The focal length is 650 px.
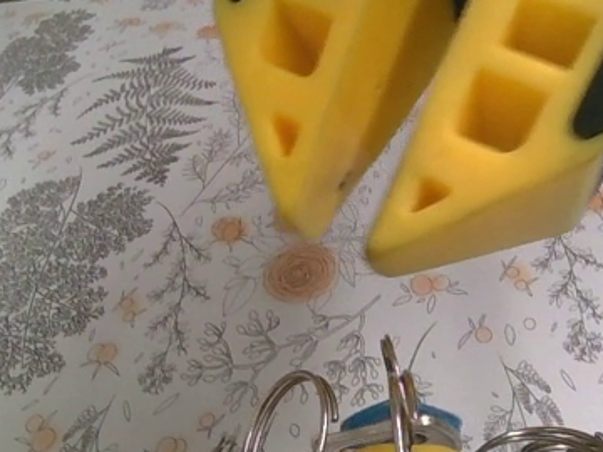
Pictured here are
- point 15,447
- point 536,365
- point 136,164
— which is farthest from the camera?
point 136,164

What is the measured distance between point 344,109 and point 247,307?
0.819 feet

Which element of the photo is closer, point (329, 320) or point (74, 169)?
point (329, 320)

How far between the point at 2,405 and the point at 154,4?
14.78 inches

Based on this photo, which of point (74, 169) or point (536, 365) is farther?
point (74, 169)

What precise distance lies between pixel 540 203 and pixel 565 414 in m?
0.209

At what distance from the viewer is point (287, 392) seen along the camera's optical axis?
0.302 m

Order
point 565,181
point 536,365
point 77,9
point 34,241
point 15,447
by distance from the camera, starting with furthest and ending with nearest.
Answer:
point 77,9 > point 34,241 > point 15,447 > point 536,365 > point 565,181

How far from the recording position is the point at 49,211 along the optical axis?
0.424m

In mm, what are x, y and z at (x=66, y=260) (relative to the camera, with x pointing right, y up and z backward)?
(-132, -20, -392)

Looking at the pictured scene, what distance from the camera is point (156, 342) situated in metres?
0.338

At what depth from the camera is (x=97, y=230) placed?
40.4 cm

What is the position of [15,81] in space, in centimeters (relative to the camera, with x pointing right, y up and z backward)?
(-21.8, 11.2, -54.0)

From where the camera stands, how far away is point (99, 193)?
1.401 ft

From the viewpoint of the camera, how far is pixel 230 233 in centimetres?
37.9

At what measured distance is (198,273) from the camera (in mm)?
364

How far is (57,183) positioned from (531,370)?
317 mm

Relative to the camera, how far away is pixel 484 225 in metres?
0.093

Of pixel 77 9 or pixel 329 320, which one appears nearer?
pixel 329 320

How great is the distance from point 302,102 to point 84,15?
0.552 metres

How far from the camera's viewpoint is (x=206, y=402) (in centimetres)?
30.8

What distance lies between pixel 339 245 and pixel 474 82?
27.0cm

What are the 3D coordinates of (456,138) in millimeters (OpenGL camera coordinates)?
(21, 12, -89)
